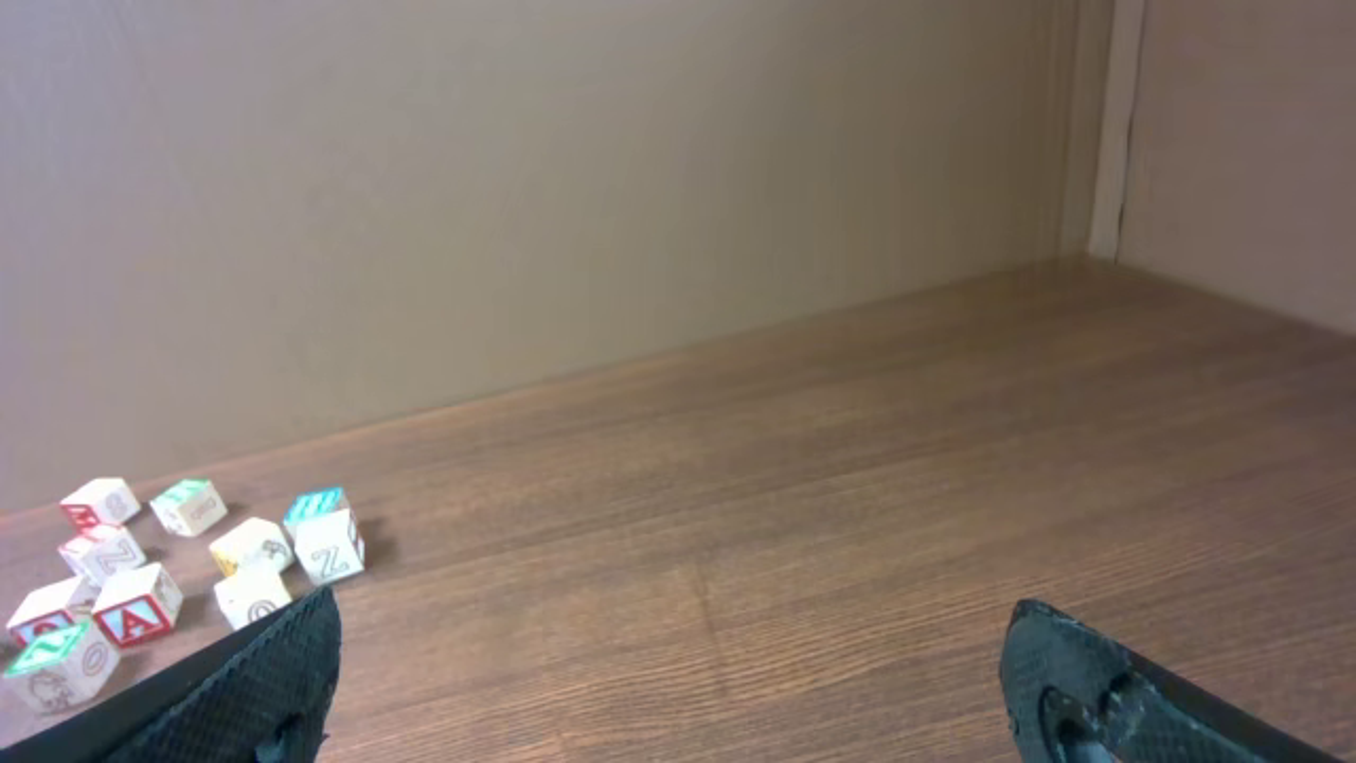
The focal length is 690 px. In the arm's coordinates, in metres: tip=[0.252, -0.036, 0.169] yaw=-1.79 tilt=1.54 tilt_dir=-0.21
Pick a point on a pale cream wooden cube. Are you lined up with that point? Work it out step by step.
Pale cream wooden cube: at (251, 594)
Where the gripper would land if it went straight down: below the image
Gap right in the image ~ -0.264 m
Gap up in the image ~ 0.216 m
Image right, in the arm's axes = (cos(yaw), sin(yaw)) = (cos(-1.79), sin(-1.79)) = (-0.217, -0.976)
Image up, in the arm's axes = (-sin(yaw), cos(yaw)) = (0.976, -0.217)
Move = gap right * image right + gap up * image up = -0.264 * (-0.217, -0.976) + 0.216 * (0.976, -0.217) = (0.268, 0.211) m
Goal = tip + move = (0.252, -0.036) + (0.268, 0.211) = (0.520, 0.175) m
Distance to move = sqrt(0.268**2 + 0.211**2) = 0.341 m
Lined up (within 0.02 m)? 0.341 >= 0.02, so no
